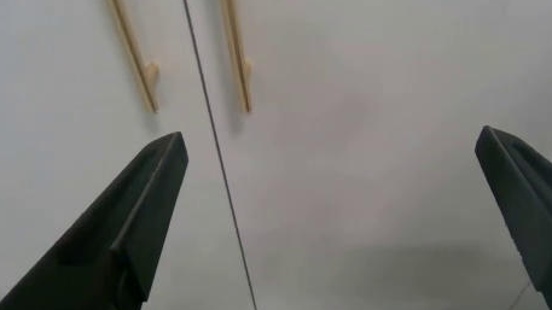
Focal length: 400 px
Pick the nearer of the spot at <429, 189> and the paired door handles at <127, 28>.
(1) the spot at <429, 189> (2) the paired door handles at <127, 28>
(2)
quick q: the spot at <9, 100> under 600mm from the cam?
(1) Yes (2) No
(1)
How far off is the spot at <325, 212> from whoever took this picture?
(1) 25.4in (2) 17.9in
(2)
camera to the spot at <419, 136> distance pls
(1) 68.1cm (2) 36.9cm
(2)
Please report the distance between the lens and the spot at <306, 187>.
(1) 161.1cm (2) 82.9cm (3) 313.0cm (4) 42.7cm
(4)
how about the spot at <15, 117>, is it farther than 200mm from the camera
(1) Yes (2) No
(1)
